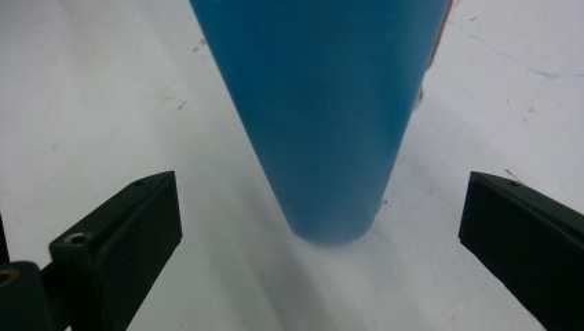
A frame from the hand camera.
<question>How far does the spot at column 272, row 202 lie from the point of view of this shot?</question>
<answer>About 15.9cm</answer>
<question>How far does the spot at column 386, row 219 lie from the point of view of this shot?</question>
<answer>About 14.7cm</answer>
<question>How far does the spot at column 199, row 237 lie from the point of view of this shot?</question>
<answer>About 15.5cm</answer>
<question>How far does the spot at column 569, row 159 lie from the point of view of this shot?</question>
<answer>About 14.9cm</answer>
<question>How far does the spot at column 135, row 123 lie from the point of view of this shot?</question>
<answer>About 19.4cm</answer>
<question>How far does the spot at column 115, row 203 lie from the point of view of this shot?</question>
<answer>About 7.4cm</answer>
<question>How far is the spot at column 413, row 131 from where the picture was taken?</question>
<answer>About 16.7cm</answer>
<question>I'd like to know the distance between the spot at column 115, row 203 and the spot at column 413, row 131.</question>
<answer>About 14.8cm</answer>
